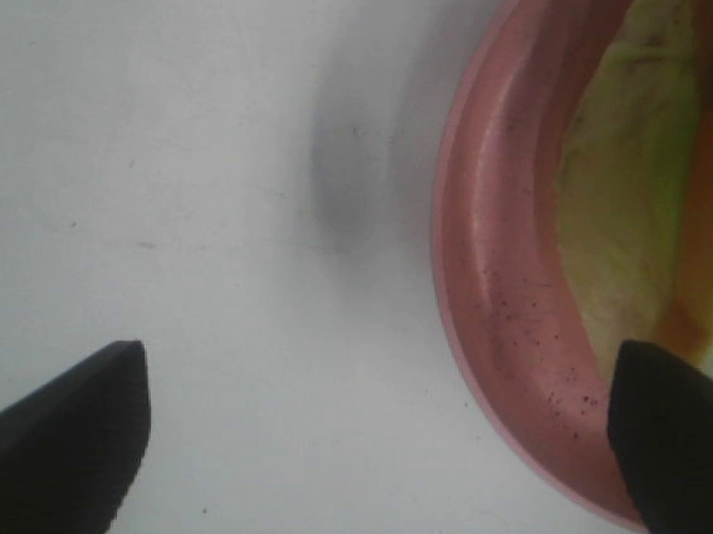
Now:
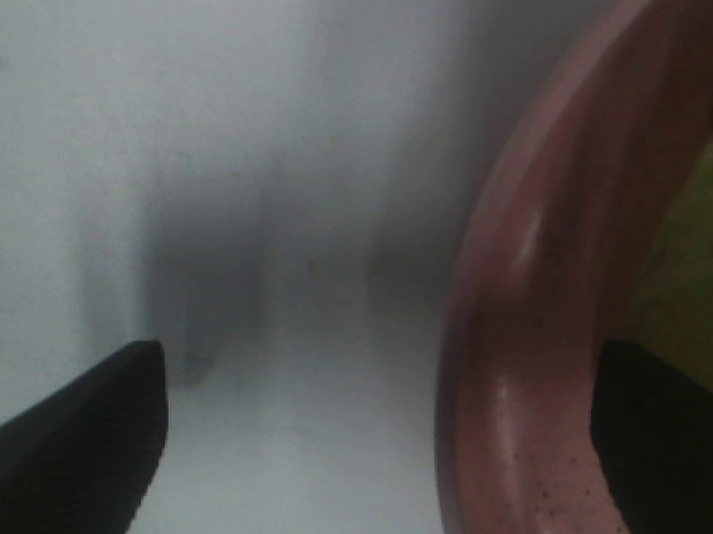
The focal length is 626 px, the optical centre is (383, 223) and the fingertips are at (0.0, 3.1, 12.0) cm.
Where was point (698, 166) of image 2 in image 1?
[603, 58]
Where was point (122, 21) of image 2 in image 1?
out of view
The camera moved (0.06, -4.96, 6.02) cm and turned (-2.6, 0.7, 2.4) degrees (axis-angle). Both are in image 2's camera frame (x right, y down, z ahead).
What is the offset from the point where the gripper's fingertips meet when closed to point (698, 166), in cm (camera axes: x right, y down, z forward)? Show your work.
Match in image 1: (603, 58)
Lens distortion: small
Corrected for the turn = (603, 58) rotated by (2.6, -0.7, -2.4) degrees = (590, 19)
Disparity in y = 19 - 166 = -147 px
Pixels from centre = 19 - 223 = -204 px
Depth = (focal length · move down - pixels from centre · move ahead) / disparity = (626 · (-4.96) - (-204) · 6.02) / (-147) = (-3104.96 - (-1228.08)) / (-147) = -1876.88 / (-147) = 12.8 cm
Right of the camera = (x - centre x) · depth / focal length = (698 - 383) · 12.8 / 626 = 6.4 cm
Down from the camera = (y - centre y) · depth / focal length = (166 - 223) · 12.8 / 626 = -1.2 cm
From the fingertips = (right, down, depth) - fingertips = (6.4, -1.2, 12.8) - (0.0, 3.1, 12.0) = (6.4, -4.3, 0.8) cm
Would closing now pinch that exact spot? no
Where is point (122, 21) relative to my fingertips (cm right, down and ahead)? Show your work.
Match in image 1: out of view, so can't triangulate
Estimated depth ≈ 11.5 cm
Right of the camera = (x - centre x) · depth / focal length = (122 - 383) · 11.5 / 626 = -4.8 cm
Down from the camera = (y - centre y) · depth / focal length = (21 - 223) · 11.5 / 626 = -3.7 cm
From the fingertips = (right, down, depth) - fingertips = (-4.8, -3.7, 11.5) - (0.0, 3.1, 12.0) = (-4.8, -6.8, -0.5) cm
Would closing now pinch that exact spot? no
